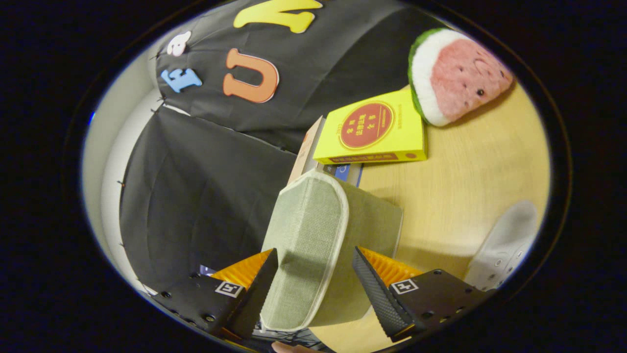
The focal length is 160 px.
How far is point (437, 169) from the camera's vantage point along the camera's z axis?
0.202m

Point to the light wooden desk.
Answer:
[470, 186]

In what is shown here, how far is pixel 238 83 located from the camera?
48.6 centimetres

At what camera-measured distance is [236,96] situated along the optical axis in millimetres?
567

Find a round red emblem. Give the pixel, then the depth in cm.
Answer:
(374, 130), 26.9 cm

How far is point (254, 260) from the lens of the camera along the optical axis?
0.356 ft

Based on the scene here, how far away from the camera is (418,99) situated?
16.9 cm

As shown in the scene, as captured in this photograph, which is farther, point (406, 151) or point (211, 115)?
point (211, 115)

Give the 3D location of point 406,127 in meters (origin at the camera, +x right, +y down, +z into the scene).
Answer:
(0.151, -0.106, 0.225)

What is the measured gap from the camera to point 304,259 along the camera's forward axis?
0.440ft

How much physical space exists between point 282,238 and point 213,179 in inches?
32.86

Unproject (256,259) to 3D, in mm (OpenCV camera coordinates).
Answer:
(-52, 76, 112)

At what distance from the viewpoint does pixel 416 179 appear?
9.36 inches

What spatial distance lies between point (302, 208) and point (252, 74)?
62.8 cm

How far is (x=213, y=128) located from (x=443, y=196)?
1.100 metres

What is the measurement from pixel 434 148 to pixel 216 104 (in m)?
0.972

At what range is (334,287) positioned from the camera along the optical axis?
0.137m

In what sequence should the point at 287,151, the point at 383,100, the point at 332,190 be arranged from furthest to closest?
the point at 287,151 > the point at 383,100 > the point at 332,190

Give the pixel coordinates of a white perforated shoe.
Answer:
(504, 247)

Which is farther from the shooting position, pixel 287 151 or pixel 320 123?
pixel 287 151
